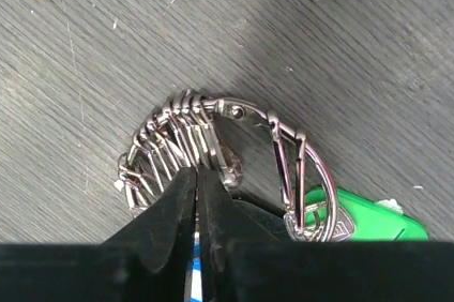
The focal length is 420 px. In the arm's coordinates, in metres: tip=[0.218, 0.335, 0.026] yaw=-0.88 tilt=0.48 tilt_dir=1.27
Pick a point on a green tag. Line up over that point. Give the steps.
Green tag: pixel (363, 221)
Where the gripper would land: (204, 162)
Offset right in the picture: about 0.060 m
Offset up in the picture: about -0.018 m
Picture right, in the arm's axes = (cos(yaw), sin(yaw)) = (cos(-0.88), sin(-0.88)) = (0.637, -0.771)
Picture up, in the arm's axes = (-sin(yaw), cos(yaw)) = (0.771, 0.637)
Move = offset right * picture right + offset up * picture up = 0.060 * (0.637, -0.771) + (-0.018) * (0.771, 0.637) = (0.024, -0.058) m
Target = tip + move = (0.218, 0.335) + (0.024, -0.058) = (0.242, 0.277) m
Distance to move = sqrt(0.024^2 + (-0.058)^2) = 0.063 m
Lined up before the move (within 0.02 m)? 0.063 >= 0.02, so no
